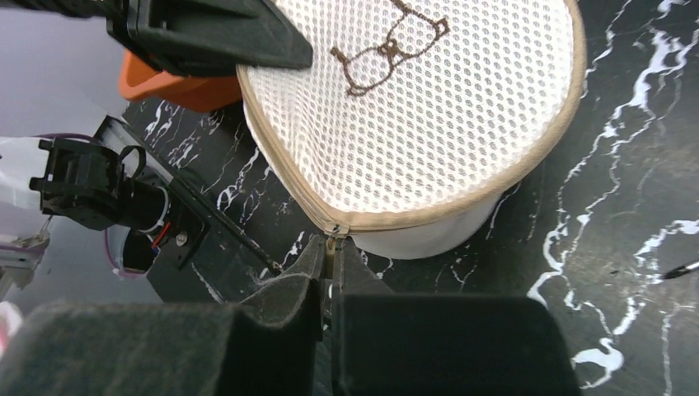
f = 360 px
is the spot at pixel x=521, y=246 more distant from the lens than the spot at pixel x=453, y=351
yes
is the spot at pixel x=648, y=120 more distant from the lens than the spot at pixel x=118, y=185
no
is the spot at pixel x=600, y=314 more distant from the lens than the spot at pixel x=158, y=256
no
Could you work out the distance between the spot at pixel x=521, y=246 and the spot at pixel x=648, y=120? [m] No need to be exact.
0.12 m
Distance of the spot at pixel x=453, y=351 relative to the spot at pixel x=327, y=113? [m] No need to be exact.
0.15 m
